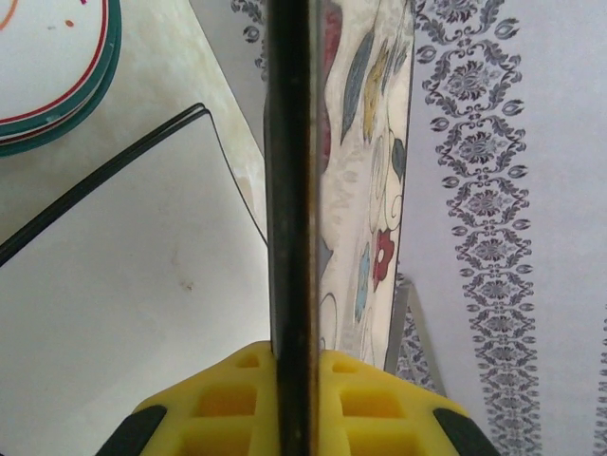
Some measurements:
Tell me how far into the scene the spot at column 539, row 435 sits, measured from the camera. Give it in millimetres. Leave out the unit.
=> 565
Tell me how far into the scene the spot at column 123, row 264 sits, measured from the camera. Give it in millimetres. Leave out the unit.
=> 235
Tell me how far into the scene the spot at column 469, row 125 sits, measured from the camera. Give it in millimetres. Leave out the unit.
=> 313
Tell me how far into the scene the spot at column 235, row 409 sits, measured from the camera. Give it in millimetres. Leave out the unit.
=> 72
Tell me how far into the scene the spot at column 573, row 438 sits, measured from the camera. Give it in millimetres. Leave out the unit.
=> 542
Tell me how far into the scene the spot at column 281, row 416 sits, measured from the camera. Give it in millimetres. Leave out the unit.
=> 66
